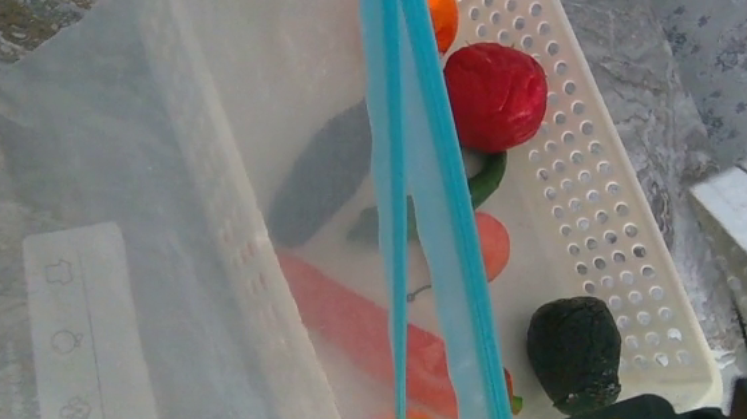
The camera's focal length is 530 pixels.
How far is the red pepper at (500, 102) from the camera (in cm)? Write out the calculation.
Real size ≈ 6.7 cm
Edge pixels: (488, 43), (510, 147)
Apparent size = √((510 - 488)² + (147 - 43)²) = 106 px
Distance from the camera = focal length × real size / apparent size = 530 × 6.7 / 106 = 33.5 cm
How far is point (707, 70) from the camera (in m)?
0.638
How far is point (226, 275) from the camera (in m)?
0.264
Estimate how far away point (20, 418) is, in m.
0.210
